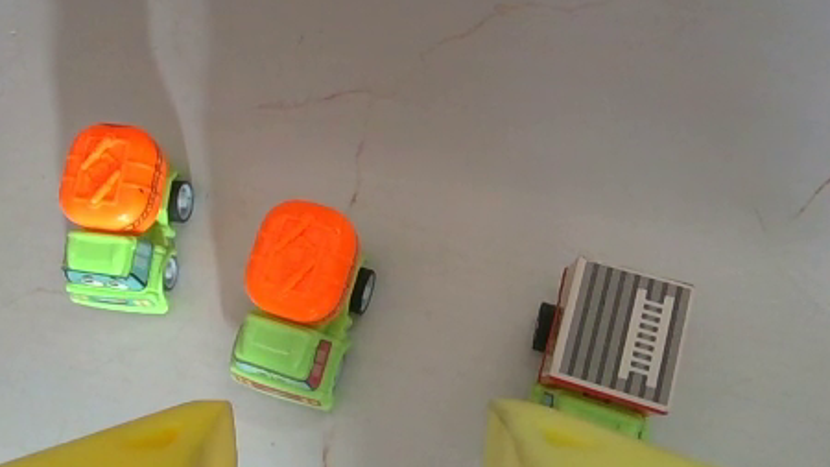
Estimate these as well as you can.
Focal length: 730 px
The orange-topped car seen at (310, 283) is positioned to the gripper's left.
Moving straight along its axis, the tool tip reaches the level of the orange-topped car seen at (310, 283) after 7.7 centimeters.
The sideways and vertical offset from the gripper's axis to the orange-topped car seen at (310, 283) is 1.2 centimeters to the left and 3.0 centimeters down.
